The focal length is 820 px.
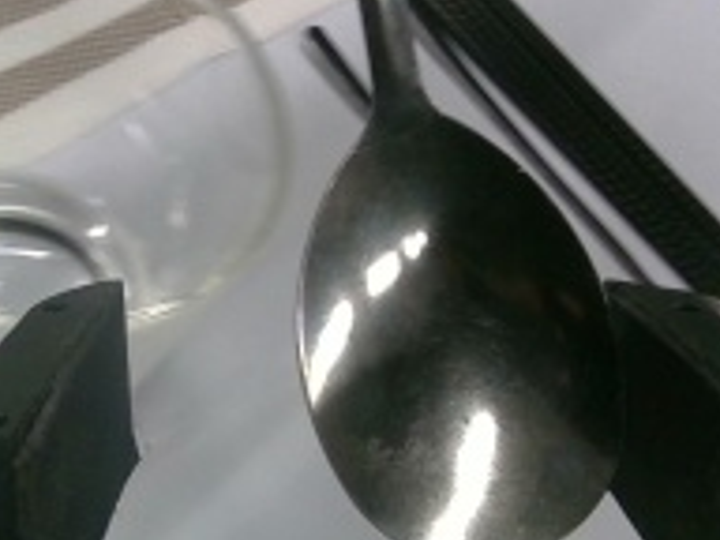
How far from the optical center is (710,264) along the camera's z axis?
0.29 metres

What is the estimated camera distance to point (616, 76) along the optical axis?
1.077ft

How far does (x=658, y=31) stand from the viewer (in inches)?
14.03

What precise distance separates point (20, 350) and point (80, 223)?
123 mm

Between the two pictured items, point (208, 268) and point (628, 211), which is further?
point (628, 211)

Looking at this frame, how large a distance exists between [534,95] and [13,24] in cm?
19.7

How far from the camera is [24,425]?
0.224 ft

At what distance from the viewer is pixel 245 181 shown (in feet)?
0.43

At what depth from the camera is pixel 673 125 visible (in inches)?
12.99

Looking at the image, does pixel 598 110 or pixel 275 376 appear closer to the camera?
pixel 275 376

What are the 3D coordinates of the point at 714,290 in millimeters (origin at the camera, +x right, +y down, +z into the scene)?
(120, 7, 289)

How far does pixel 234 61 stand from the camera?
5.39 inches

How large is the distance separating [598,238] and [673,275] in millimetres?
31

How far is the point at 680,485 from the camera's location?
0.09m

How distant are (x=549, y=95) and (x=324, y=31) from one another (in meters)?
0.09

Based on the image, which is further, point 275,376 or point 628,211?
point 628,211

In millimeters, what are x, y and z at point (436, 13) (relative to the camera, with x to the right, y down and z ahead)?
(26, -91, 293)
